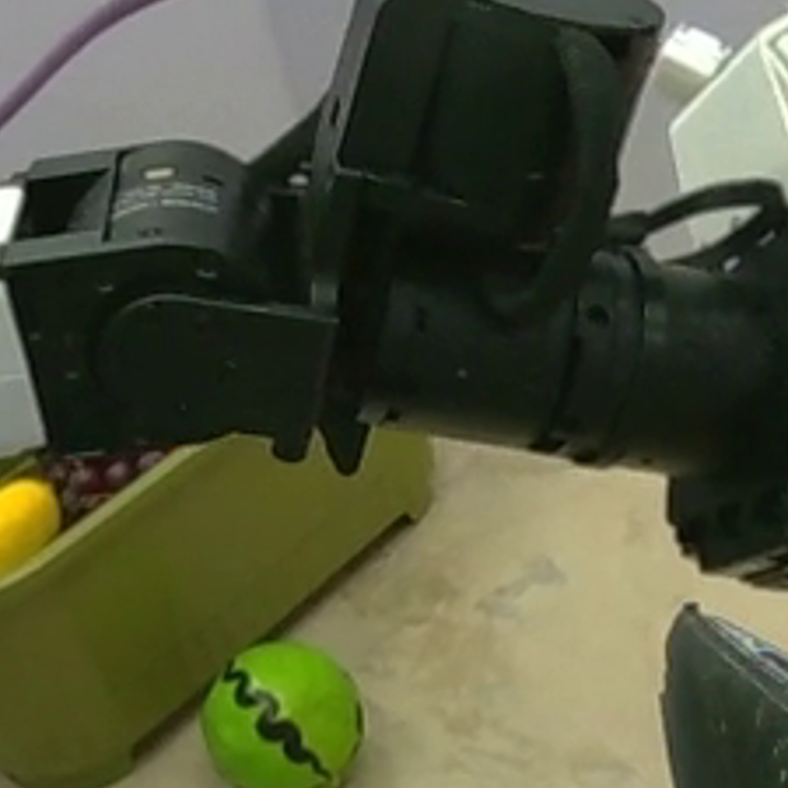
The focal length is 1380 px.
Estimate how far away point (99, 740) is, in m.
0.746
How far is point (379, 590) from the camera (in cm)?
83.6
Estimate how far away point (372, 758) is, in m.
0.729
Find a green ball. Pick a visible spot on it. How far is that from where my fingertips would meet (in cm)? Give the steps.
Where the fingertips would meet: at (267, 646), depth ≈ 14.9 cm
Green ball: at (285, 723), depth ≈ 67.4 cm
Ahead = object depth - fingertip depth = 67.4 - 14.9 = 52.5 cm
Right of the fingertips ≈ 0.4 cm
Down from the fingertips ≈ 10.1 cm
Total distance = √(ahead² + right² + down²) = √(52.5² + 0.4² + 10.1²) = 53.5 cm
